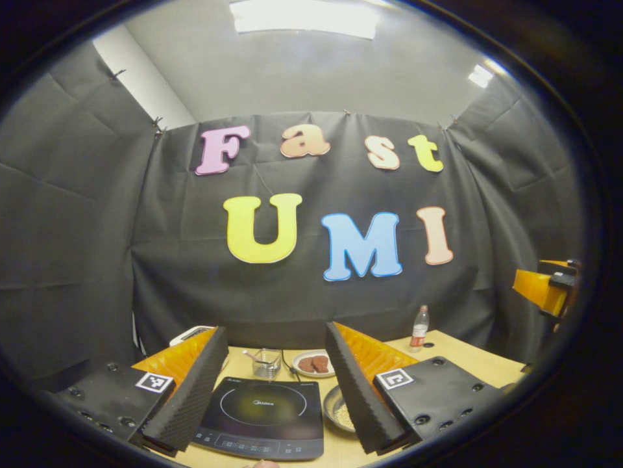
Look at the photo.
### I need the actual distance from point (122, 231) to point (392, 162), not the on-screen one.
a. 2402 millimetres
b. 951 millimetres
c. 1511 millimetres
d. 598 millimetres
c. 1511 millimetres

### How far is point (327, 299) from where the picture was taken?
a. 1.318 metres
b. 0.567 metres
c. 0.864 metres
c. 0.864 metres

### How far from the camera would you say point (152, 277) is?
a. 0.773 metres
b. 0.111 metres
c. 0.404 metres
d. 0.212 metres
a. 0.773 metres

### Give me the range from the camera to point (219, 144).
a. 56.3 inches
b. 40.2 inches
b. 40.2 inches

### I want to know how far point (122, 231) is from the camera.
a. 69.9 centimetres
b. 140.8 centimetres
a. 69.9 centimetres

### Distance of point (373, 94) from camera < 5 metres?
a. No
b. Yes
b. Yes

